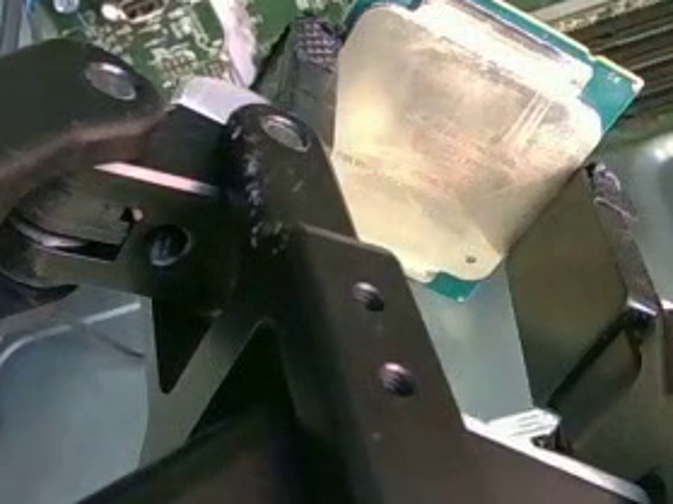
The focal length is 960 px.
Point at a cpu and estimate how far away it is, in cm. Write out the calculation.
Location: (457, 121)
Opposite edges: (334, 71), (552, 190)
Apparent span = sqrt((552 - 334)^2 + (190 - 71)^2) = 248 px
Actual span: about 4.0 cm
Depth = focal length * actual span / apparent span = 960 * 4.0 / 248 = 15.5 cm
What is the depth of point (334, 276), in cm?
8.8
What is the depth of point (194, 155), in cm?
11.3
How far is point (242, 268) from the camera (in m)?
0.099
